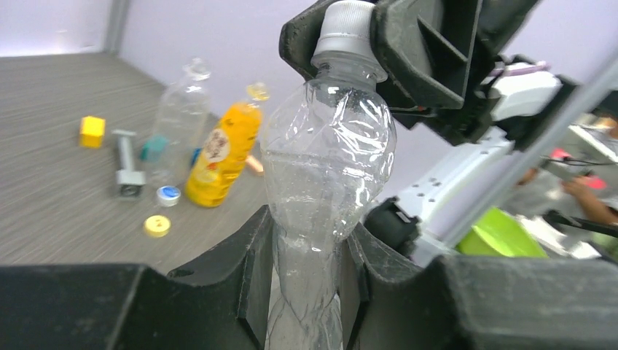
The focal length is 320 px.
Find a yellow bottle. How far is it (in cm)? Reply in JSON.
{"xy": [230, 141], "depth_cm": 45.1}
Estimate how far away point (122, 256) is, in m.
0.376
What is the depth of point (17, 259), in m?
0.318
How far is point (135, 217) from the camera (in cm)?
42.9
